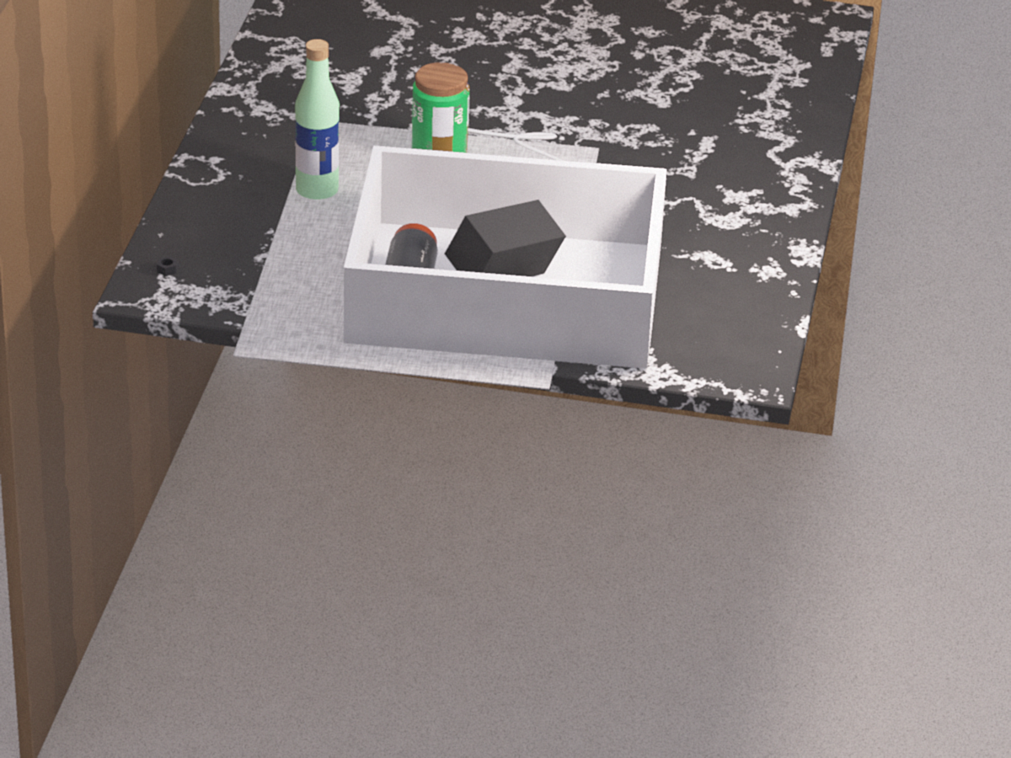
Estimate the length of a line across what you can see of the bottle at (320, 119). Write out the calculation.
Actual span ≈ 5.8 cm
Endpoints: (296, 119), (338, 119)
Apparent span = 338 - 296 = 42 px
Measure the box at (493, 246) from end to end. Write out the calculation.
Actual span ≈ 15.9 cm
Endpoints: (446, 257), (562, 232)
Apparent span = √((562 - 446)² + (257 - 232)²) = 119 px
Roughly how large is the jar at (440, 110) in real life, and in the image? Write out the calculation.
Actual span ≈ 12.3 cm
Endpoints: (439, 150), (442, 62)
Apparent span = √((442 - 439)² + (150 - 62)²) = 88 px
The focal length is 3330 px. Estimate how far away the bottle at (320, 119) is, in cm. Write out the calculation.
Depth = focal length · actual span / apparent span = 3330 · 5.8 / 42 = 459.9 cm
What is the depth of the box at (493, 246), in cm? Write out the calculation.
Depth = focal length · actual span / apparent span = 3330 · 15.9 / 119 = 444.9 cm
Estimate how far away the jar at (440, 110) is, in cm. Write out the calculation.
Depth = focal length · actual span / apparent span = 3330 · 12.3 / 88 = 465.4 cm
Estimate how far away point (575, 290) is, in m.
4.288
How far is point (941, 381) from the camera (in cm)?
577.9
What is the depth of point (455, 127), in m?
4.671
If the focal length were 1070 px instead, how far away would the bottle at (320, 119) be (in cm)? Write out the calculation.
Depth = focal length · actual span / apparent span = 1070 · 5.8 / 42 = 147.8 cm
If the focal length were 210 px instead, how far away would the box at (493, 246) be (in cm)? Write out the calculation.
Depth = focal length · actual span / apparent span = 210 · 15.9 / 119 = 28.1 cm
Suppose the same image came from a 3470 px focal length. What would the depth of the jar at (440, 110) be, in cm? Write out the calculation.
Depth = focal length · actual span / apparent span = 3470 · 12.3 / 88 = 485.0 cm
